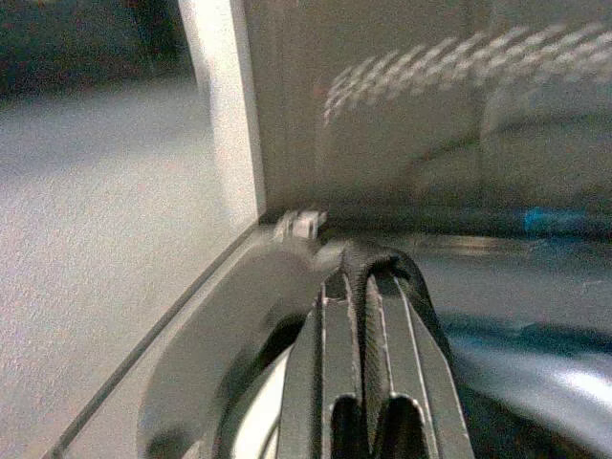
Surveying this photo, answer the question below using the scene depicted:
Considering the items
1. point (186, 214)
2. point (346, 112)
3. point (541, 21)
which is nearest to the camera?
point (541, 21)

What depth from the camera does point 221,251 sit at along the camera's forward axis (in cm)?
38.6

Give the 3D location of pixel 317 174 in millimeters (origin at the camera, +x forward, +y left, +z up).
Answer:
(360, -9, 49)

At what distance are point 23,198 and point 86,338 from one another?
15.1cm

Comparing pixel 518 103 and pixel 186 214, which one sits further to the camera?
pixel 186 214

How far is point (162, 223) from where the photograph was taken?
1.664ft

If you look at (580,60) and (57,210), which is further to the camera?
(57,210)

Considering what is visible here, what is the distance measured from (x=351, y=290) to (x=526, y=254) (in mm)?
286

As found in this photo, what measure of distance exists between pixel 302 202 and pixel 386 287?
29.2 cm

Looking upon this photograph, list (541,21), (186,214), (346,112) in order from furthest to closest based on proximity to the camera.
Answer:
(186,214)
(346,112)
(541,21)

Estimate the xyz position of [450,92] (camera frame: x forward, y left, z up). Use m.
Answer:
(0.300, -0.110, 0.105)

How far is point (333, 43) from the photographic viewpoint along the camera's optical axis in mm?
311

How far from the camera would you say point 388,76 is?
12.12 inches

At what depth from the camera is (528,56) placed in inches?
10.80

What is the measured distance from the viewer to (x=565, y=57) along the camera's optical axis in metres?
0.268

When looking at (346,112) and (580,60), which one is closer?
(580,60)

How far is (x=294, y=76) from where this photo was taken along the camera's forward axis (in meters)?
0.331

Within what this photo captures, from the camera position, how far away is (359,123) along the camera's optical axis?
0.331 meters

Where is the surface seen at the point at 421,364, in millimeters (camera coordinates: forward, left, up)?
(70, -21, -25)

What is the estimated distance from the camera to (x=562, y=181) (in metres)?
0.299

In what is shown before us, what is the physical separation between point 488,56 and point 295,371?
0.952 ft

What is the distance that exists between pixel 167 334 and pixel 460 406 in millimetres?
287

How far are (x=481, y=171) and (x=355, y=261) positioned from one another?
263 millimetres
